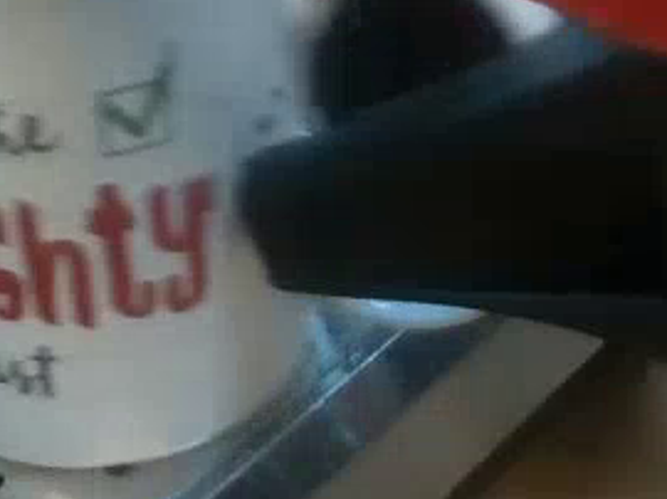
Need the farther of the surface at (361, 334) and the surface at (440, 235) from the camera.
(A) the surface at (361, 334)
(B) the surface at (440, 235)
Answer:
A
Need depth of the surface at (606, 134) from the camera.
(A) 33.0 cm
(B) 19.9 cm
(C) 12.0 cm
(D) 54.7 cm
Answer:
B
Camera distance of the surface at (515, 478)?
(A) 157.6 cm
(B) 32.9 cm
(C) 72.0 cm
(D) 15.0 cm
Answer:
B
Give me the depth of the surface at (636, 23).
(A) 12.3 cm
(B) 21.3 cm
Answer:
A
Guess how far the surface at (329, 478) is from the lens.
(A) 18.2 cm
(B) 26.4 cm
Answer:
B
depth of the surface at (660, 13)
(A) 12.1 cm
(B) 21.3 cm
Answer:
A
